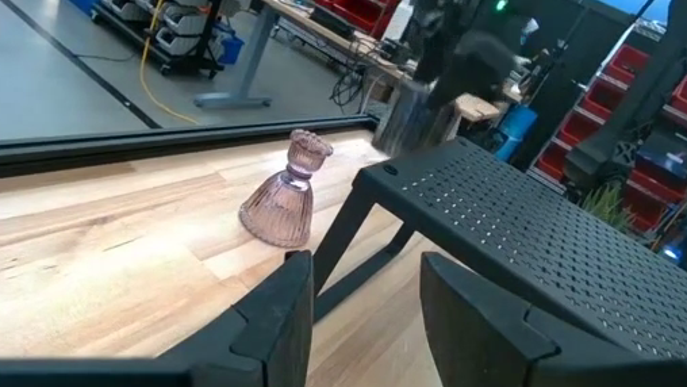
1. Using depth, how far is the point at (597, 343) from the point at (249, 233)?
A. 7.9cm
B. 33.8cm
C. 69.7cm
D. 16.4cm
B
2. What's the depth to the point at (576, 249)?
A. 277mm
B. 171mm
A
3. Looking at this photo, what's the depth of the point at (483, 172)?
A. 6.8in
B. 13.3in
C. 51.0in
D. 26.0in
B
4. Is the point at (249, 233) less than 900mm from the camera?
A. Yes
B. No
A
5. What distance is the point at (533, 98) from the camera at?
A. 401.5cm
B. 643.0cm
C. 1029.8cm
A
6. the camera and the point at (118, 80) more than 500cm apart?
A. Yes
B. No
B
